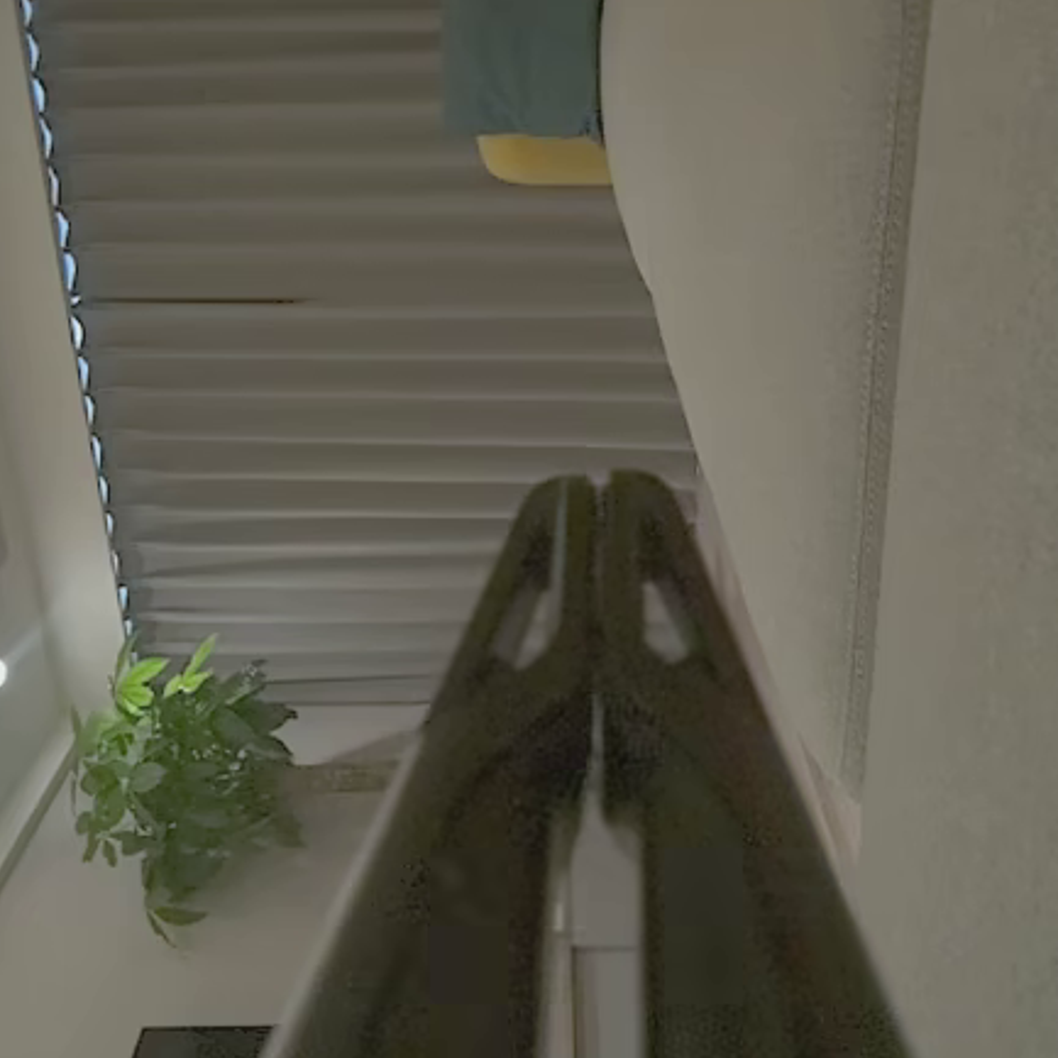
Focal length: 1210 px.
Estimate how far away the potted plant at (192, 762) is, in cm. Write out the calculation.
Actual size ≈ 69.6 cm
Opposite edges: (85, 845), (271, 702)
Size in the image = sqrt((271 - 85)^2 + (845 - 702)^2) = 235 px
Distance = focal length * actual size / size in the image = 1210 * 69.6 / 235 = 358.4 cm
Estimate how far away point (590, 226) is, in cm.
380.3
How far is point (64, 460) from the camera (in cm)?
408.2
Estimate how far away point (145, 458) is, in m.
4.119
